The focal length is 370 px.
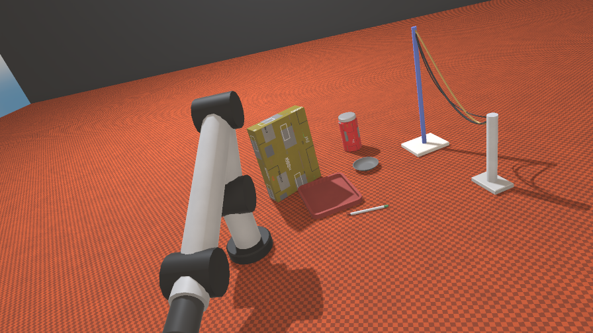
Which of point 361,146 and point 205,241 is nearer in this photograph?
point 205,241

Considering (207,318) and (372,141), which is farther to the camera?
(372,141)

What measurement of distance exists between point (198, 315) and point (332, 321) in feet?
0.941

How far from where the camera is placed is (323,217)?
1.124 metres

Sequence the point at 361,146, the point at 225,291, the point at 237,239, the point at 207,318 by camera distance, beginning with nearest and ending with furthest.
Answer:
the point at 225,291 < the point at 207,318 < the point at 237,239 < the point at 361,146

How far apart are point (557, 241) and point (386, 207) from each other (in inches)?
16.48

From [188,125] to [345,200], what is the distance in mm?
1446

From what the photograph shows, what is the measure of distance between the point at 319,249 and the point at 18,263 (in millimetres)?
1139

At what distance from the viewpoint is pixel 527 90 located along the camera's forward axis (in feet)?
5.063

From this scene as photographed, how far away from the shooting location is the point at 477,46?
88.58 inches

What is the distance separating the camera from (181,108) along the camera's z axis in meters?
2.703

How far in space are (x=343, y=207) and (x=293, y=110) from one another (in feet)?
1.191

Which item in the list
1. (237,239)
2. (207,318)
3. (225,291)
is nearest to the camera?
(225,291)

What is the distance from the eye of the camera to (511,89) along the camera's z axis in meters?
1.592

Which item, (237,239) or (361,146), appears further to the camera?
(361,146)

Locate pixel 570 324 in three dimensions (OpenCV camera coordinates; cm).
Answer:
(49.7, 28.8, 66.3)

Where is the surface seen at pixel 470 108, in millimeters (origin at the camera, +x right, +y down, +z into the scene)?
(729, -242, 1527)

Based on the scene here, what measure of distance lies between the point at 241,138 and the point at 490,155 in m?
1.201

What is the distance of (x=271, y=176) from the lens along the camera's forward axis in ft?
3.986

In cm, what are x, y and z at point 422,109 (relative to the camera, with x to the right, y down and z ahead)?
(44.0, -20.0, 127.4)

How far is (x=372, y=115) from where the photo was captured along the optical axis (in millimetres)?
1722

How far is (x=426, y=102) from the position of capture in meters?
1.700

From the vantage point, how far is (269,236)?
1054mm
